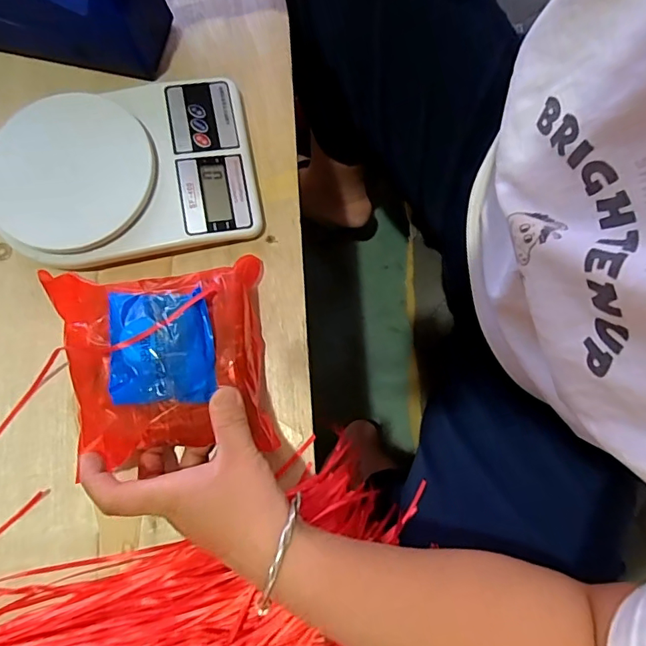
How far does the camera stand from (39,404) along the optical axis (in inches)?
14.60

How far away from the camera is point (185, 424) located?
32.4cm

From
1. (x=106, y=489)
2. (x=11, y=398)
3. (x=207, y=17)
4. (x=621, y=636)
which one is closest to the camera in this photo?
(x=621, y=636)

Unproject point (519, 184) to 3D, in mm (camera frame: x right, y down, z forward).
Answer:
(120, -85, 285)

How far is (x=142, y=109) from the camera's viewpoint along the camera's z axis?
1.292 ft

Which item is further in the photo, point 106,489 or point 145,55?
point 145,55

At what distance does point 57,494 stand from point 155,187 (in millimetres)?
253

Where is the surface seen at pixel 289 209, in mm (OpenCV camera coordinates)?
(-29, -99, 405)

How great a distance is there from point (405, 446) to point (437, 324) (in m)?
0.245

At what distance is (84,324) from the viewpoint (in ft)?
1.094

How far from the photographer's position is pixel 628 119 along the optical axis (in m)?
0.214

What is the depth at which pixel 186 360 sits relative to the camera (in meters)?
0.320

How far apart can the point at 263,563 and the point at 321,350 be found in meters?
0.522

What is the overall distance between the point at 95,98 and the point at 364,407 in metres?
0.558

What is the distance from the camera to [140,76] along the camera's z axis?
16.64 inches

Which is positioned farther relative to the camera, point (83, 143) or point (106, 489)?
point (83, 143)

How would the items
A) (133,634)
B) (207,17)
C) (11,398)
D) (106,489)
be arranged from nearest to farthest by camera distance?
1. (106,489)
2. (133,634)
3. (11,398)
4. (207,17)

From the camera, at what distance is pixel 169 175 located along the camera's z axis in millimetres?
383

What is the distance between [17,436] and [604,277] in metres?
0.416

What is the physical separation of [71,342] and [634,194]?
35.9 centimetres

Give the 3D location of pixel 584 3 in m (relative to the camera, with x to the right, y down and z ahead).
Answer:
(0.128, -0.156, 0.225)

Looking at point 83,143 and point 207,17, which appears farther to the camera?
point 207,17

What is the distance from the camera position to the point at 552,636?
9.87 inches
